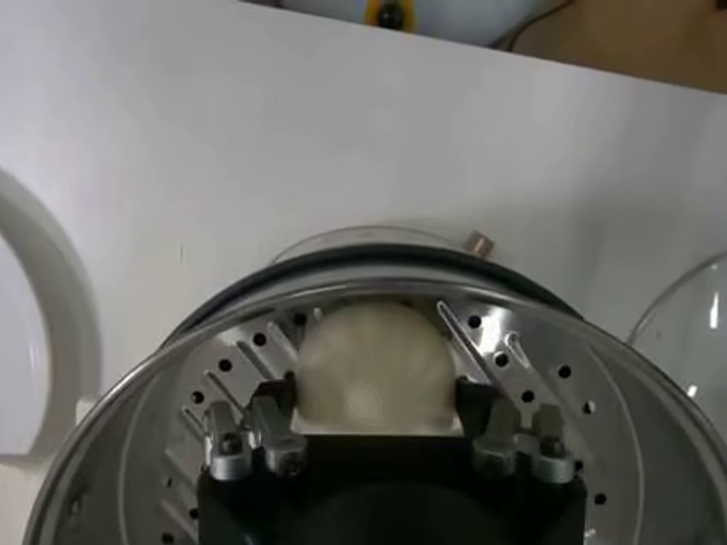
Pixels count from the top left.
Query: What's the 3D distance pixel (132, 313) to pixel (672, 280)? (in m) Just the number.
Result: 0.437
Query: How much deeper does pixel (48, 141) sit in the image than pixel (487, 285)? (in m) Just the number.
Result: 0.147
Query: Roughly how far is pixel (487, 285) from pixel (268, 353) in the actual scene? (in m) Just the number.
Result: 0.114
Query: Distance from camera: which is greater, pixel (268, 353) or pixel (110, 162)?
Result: pixel (110, 162)
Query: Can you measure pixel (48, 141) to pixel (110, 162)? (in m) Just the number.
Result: 0.048
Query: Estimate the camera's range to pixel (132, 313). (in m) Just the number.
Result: 0.384
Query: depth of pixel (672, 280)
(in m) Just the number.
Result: 0.395
